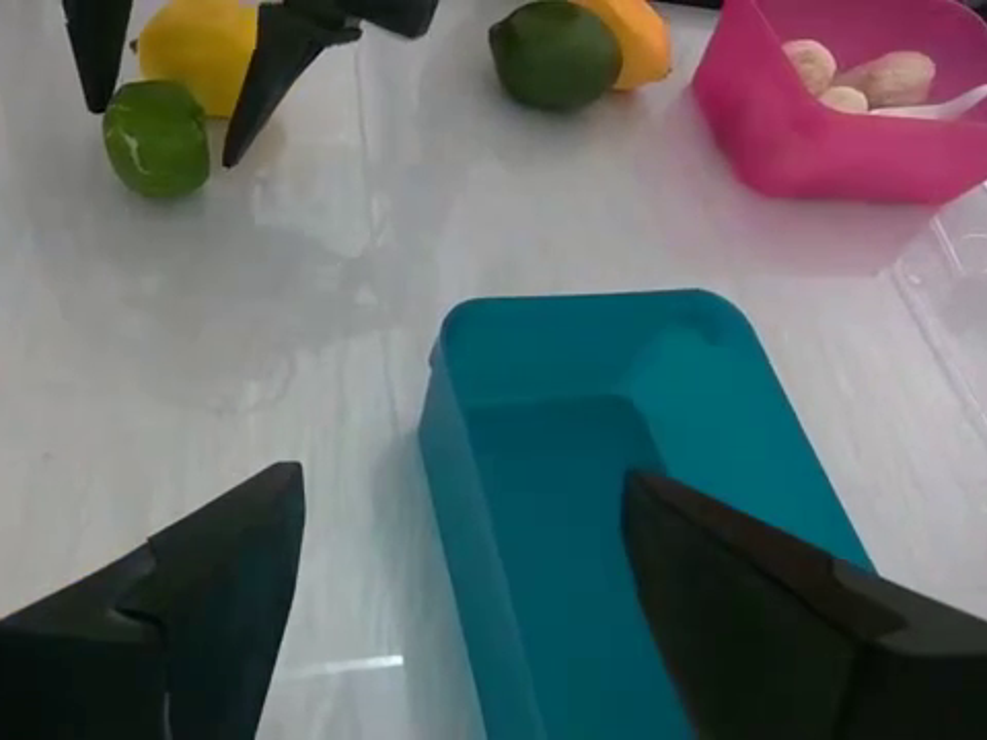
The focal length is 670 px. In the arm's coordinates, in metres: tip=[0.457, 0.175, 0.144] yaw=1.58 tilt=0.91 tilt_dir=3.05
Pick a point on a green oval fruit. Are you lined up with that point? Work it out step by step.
Green oval fruit: pixel (153, 122)
Where the gripper would land, going straight down: (380, 643)
Error right in the image: about -0.106 m
Error up in the image: about 0.192 m
Image right, in the arm's axes = (cos(yaw), sin(yaw)) = (cos(1.58), sin(1.58)) = (-0.009, 1.000)
Image up, in the arm's axes = (-sin(yaw), cos(yaw)) = (-1.000, -0.009)
Move = error right * image right + error up * image up = -0.106 * (-0.009, 1.000) + 0.192 * (-1.000, -0.009) = (-0.191, -0.108) m
Goal = tip + move = (0.457, 0.175) + (-0.191, -0.108) = (0.266, 0.067) m
Distance to move = sqrt((-0.191)^2 + (-0.108)^2) = 0.219 m
Lined up (within 0.02 m)? 0.219 >= 0.02, so no
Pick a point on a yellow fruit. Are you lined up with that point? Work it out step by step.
Yellow fruit: pixel (200, 33)
Where the gripper would land, going straight down: (380, 643)
Error right in the image: about -0.096 m
Error up in the image: about 0.249 m
Image right, in the arm's axes = (cos(yaw), sin(yaw)) = (cos(1.58), sin(1.58)) = (-0.009, 1.000)
Image up, in the arm's axes = (-sin(yaw), cos(yaw)) = (-1.000, -0.009)
Move = error right * image right + error up * image up = -0.096 * (-0.009, 1.000) + 0.249 * (-1.000, -0.009) = (-0.248, -0.098) m
Goal = tip + move = (0.457, 0.175) + (-0.248, -0.098) = (0.209, 0.077) m
Distance to move = sqrt((-0.248)^2 + (-0.098)^2) = 0.267 m
Lined up (within 0.02 m)? 0.267 >= 0.02, so no
